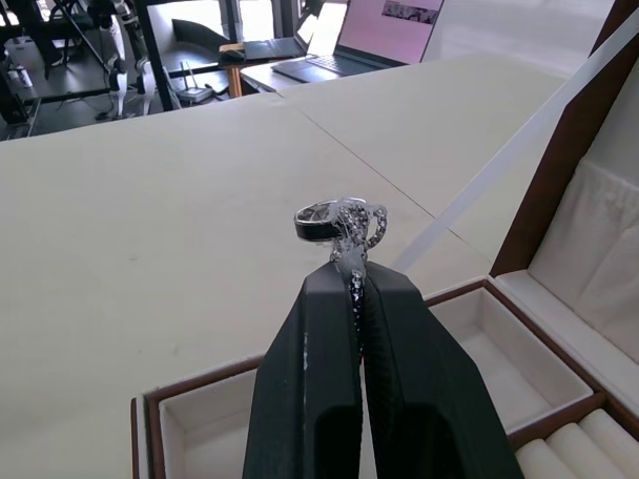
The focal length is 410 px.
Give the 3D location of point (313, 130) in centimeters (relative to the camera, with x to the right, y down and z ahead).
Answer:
(-0.7, -12.9, 48.5)

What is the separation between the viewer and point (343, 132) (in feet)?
1.571

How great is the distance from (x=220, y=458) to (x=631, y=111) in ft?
0.690

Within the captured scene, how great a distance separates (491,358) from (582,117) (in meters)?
0.113

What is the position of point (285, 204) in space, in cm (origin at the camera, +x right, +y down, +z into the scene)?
(-3.0, -3.1, 35.9)

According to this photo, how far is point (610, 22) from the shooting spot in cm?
14.8

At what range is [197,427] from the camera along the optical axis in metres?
0.162

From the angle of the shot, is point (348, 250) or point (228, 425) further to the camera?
point (228, 425)

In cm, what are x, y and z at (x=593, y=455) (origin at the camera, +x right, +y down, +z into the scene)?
(9.0, 7.1, 13.3)

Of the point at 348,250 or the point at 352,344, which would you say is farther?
the point at 348,250

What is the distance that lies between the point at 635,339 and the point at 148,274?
28.0 centimetres

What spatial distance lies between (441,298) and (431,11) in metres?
1.083

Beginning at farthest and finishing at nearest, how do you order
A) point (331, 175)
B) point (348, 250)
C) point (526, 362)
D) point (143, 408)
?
point (331, 175)
point (526, 362)
point (143, 408)
point (348, 250)

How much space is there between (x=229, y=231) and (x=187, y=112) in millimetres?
291

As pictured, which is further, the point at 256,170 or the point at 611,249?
the point at 256,170

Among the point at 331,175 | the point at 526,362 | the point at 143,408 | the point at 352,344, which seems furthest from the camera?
the point at 331,175

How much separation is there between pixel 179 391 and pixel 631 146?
0.198m

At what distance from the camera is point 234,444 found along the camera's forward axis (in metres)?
0.166

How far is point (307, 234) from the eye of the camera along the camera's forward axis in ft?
0.368

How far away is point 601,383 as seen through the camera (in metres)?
0.151

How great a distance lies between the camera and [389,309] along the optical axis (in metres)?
0.076

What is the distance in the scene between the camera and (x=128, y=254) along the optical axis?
1.018 ft

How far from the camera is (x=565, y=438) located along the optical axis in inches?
5.43
